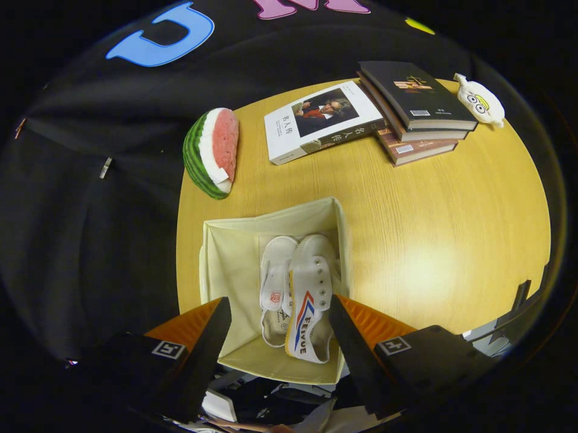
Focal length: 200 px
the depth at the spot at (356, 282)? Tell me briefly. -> I'd estimate 33.3cm.
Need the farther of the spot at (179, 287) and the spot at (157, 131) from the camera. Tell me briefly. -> The farther one is the spot at (157, 131).
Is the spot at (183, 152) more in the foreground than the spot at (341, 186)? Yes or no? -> No.
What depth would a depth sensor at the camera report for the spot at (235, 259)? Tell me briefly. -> Somewhere near 33.6cm.
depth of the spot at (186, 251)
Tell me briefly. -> 53.2cm from the camera.
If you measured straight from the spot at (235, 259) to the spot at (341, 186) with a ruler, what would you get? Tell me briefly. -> About 26.0cm, straight-line.
